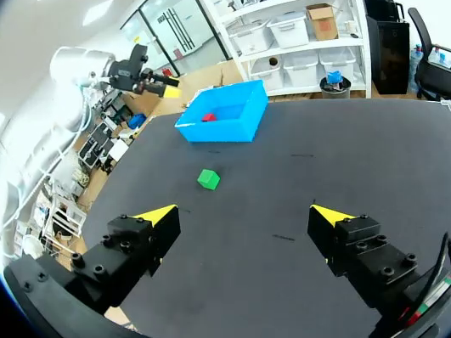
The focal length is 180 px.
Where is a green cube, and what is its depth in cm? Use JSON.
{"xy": [209, 178], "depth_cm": 35.2}
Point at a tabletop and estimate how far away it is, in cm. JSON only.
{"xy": [346, 159], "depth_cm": 29.3}
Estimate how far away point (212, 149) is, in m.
0.45
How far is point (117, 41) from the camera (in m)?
3.32
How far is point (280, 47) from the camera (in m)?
1.23
